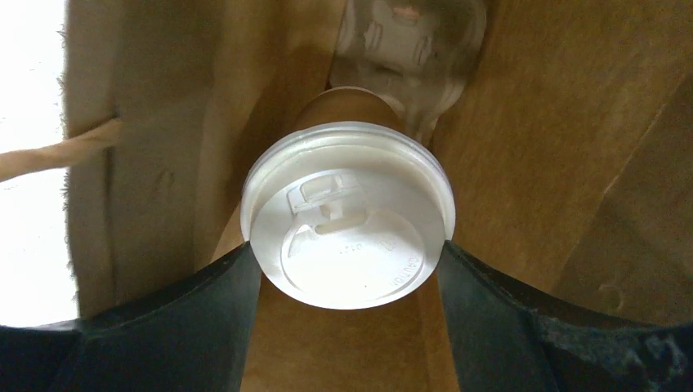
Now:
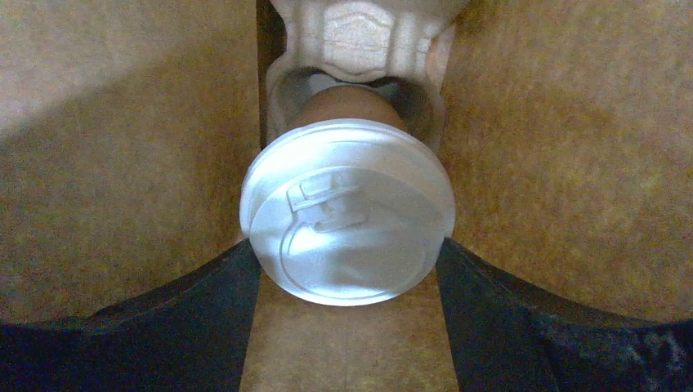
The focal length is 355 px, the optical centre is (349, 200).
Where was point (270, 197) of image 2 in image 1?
moved
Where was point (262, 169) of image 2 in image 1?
moved
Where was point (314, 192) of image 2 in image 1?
moved
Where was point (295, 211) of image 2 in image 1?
moved
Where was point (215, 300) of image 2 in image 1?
on the gripper
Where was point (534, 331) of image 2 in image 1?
on the gripper
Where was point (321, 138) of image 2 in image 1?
moved
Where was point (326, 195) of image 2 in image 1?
moved
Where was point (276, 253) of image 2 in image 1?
moved
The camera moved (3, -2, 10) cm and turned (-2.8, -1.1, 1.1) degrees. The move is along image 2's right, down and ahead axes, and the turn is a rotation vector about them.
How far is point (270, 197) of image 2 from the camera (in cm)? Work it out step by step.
In image 1: it moved, so can't triangulate
Depth ≈ 12.5 cm
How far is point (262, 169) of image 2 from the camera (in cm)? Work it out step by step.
In image 1: it moved, so can't triangulate
Depth ≈ 12.6 cm
